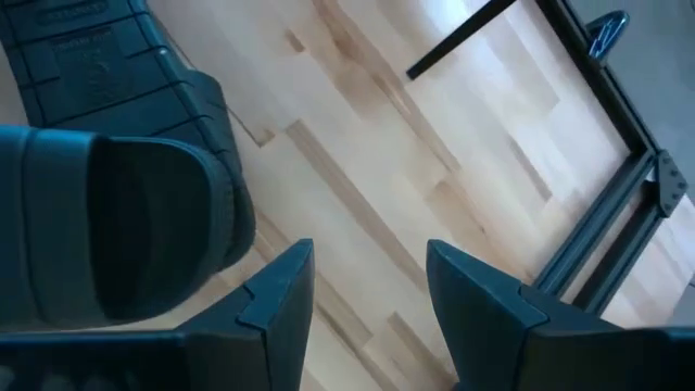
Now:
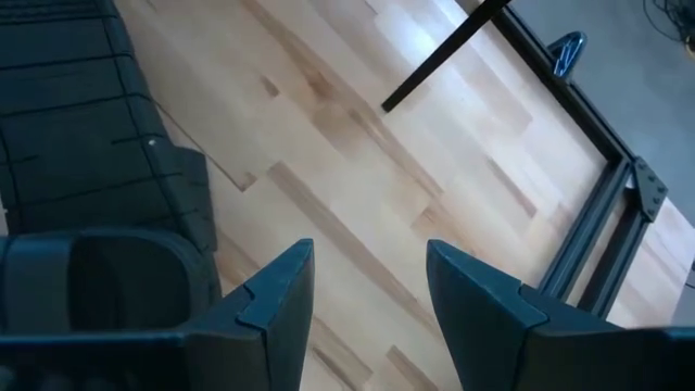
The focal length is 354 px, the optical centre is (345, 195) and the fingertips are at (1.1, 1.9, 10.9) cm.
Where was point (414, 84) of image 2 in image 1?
[442, 52]
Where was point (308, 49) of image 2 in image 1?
[337, 5]
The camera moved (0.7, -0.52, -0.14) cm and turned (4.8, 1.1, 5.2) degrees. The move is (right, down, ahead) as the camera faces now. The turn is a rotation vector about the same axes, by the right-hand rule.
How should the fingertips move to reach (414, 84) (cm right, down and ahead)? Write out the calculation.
In image 1: (442, 52)
Lens distortion: small
With the camera's turn undone = (442, 52) rotated by (-4.8, -1.1, -5.2) degrees = (420, 78)
Shift in x = 420 − 414 = 6 px, too small to triangulate
Estimated depth ≈ 33.9 cm
Right of the camera = (x − centre x) × depth / focal length = (414 − 345) × 33.9 / 354 = 6.6 cm
Down from the camera = (y − centre y) × depth / focal length = (84 − 195) × 33.9 / 354 = -10.6 cm
From the fingertips = (right, down, depth) − fingertips = (6.6, -10.6, 33.9) − (1.1, 1.9, 10.9) = (5.5, -12.5, 23.0) cm
Would the fingertips close on that exact spot? no
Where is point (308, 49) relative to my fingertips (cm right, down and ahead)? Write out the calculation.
In image 1: (337, 5)
Lens distortion: small
With the camera's turn undone = (337, 5) rotated by (-4.8, -1.1, -5.2) degrees = (315, 43)
Shift in x = 315 − 308 = 7 px, too small to triangulate
Estimated depth ≈ 32.5 cm
Right of the camera = (x − centre x) × depth / focal length = (308 − 345) × 32.5 / 354 = -3.4 cm
Down from the camera = (y − centre y) × depth / focal length = (49 − 195) × 32.5 / 354 = -13.4 cm
From the fingertips = (right, down, depth) − fingertips = (-3.4, -13.4, 32.5) − (1.1, 1.9, 10.9) = (-4.5, -15.3, 21.6) cm
Would the fingertips close on that exact spot? no
